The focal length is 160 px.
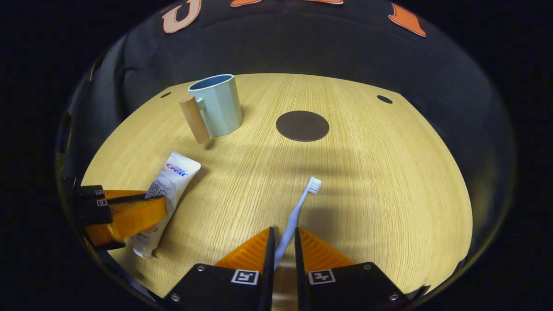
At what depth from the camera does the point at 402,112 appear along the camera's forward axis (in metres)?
0.303

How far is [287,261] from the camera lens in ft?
0.373

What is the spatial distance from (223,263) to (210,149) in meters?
0.192

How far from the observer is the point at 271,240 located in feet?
0.357

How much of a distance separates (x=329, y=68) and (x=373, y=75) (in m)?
0.163

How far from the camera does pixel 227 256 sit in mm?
83

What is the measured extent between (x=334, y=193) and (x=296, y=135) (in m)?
0.117

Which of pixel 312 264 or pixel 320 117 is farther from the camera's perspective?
pixel 320 117

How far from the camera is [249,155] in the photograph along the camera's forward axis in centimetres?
21.4

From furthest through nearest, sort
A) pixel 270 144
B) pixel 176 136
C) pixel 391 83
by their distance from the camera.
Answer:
1. pixel 391 83
2. pixel 176 136
3. pixel 270 144

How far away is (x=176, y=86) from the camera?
535 mm

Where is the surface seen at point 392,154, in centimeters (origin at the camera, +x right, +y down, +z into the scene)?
(19.3, -0.7, 20.3)

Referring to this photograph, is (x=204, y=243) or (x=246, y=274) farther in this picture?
(x=204, y=243)

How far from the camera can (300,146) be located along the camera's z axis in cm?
22.1

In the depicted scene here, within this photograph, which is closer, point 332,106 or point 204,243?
point 204,243

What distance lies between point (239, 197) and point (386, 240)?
187mm

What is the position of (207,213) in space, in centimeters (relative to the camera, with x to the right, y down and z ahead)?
(-8.2, 7.6, 15.4)

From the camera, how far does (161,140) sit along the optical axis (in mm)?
258

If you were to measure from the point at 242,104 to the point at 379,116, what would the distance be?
1.023ft

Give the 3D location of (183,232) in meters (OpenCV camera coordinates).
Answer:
(-0.114, 0.101, 0.135)

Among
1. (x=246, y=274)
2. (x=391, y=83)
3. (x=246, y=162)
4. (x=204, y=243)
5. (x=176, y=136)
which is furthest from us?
(x=391, y=83)

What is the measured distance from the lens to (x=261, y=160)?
205 mm

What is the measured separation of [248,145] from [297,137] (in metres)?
0.076
